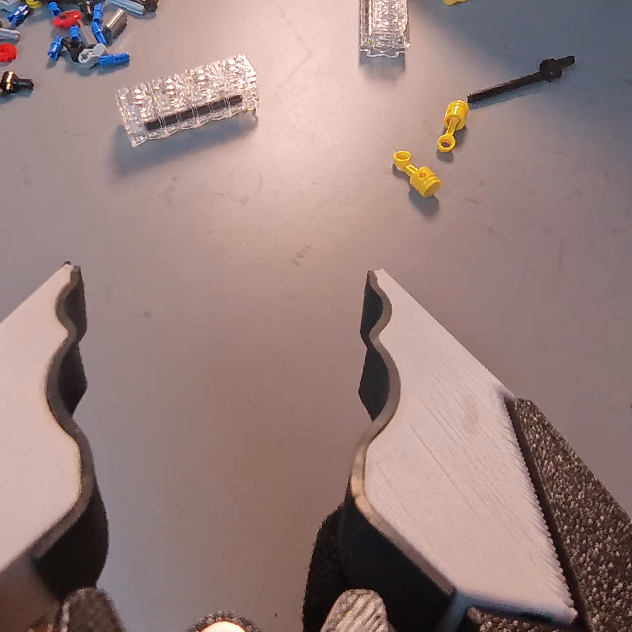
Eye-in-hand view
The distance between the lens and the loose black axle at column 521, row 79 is 27.6 cm.
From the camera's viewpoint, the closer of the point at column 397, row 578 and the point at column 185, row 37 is the point at column 397, row 578.
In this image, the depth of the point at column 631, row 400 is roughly 20.7 cm.
